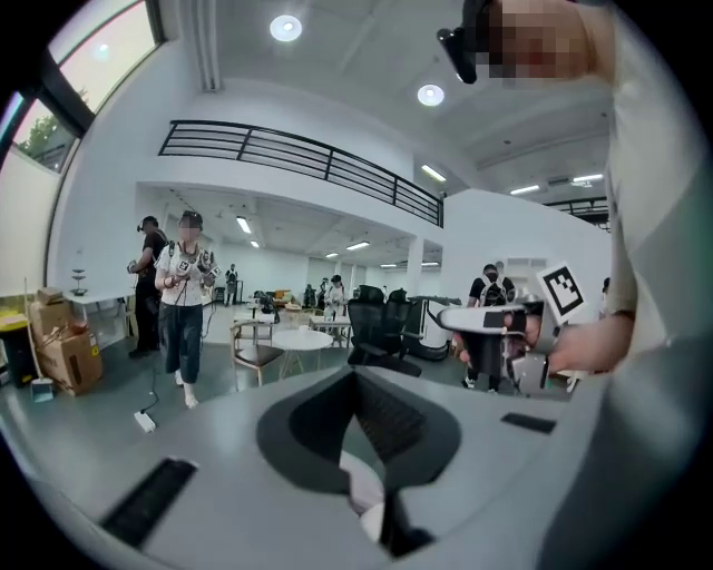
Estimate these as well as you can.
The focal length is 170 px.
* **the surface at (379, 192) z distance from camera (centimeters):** 314
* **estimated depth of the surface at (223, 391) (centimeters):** 132
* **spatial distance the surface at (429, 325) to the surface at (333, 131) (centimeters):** 408
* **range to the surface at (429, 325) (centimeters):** 260
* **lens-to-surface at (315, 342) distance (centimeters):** 126
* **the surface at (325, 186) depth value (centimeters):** 250
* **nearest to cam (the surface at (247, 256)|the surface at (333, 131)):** surface at (333, 131)
